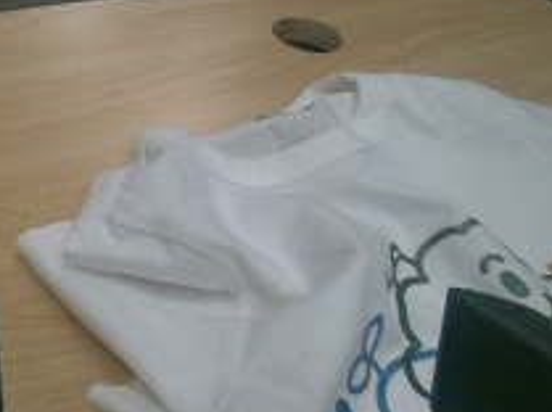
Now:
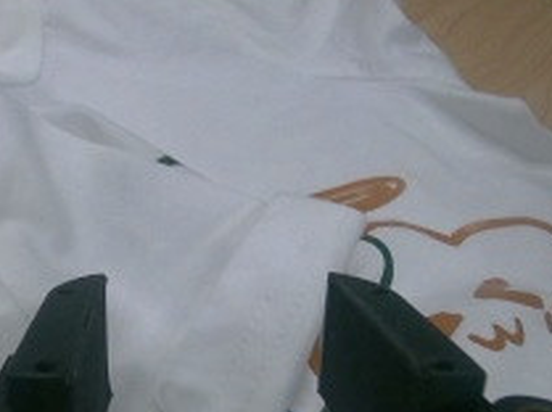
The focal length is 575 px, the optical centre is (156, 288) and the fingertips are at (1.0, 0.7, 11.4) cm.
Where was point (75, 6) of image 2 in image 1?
[410, 98]
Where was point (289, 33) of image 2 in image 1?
out of view
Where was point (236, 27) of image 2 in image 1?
[524, 131]
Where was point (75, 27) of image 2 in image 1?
[408, 111]
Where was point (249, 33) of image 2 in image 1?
[533, 137]
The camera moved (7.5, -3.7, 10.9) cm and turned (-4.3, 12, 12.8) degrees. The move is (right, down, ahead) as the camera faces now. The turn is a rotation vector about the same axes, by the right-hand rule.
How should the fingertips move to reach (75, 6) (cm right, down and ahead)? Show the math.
Same point in image 1: (410, 98)
Lens distortion: small
Without the rotation = (410, 98) rotated by (4.3, -12, -12.8) degrees = (232, 24)
Parallax in x = 232 - 75 = 157 px
Pixels from centre = 232 - 156 = 76 px
Depth = (focal length * move right - pixels from centre * move ahead) / parallax = (575 * 7.5 - 76 * 10.9) / 157 = (4312.5 - 828.4) / 157 = 3484.1 / 157 = 22.2 cm
Right of the camera = (x - centre x) * depth / focal length = (75 - 156) * 22.2 / 575 = -3.1 cm
Down from the camera = (y - centre y) * depth / focal length = (6 - 288) * 22.2 / 575 = -10.9 cm
Offset = (right, down, depth) - fingertips = (-3.1, -10.9, 22.2) - (1.0, 0.7, 11.4) = (-4.1, -11.6, 10.8) cm
Would closing now pinch that exact spot? no
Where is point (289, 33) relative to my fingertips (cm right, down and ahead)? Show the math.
Same point in image 1: out of view, so can't triangulate
Depth: about 23.8 cm
Right of the camera = (x - centre x) * depth / focal length = (289 - 156) * 23.8 / 575 = 5.5 cm
Down from the camera = (y - centre y) * depth / focal length = (33 - 288) * 23.8 / 575 = -10.6 cm
Offset = (right, down, depth) - fingertips = (5.5, -10.6, 23.8) - (1.0, 0.7, 11.4) = (4.5, -11.3, 12.4) cm
Would closing now pinch that exact spot? no
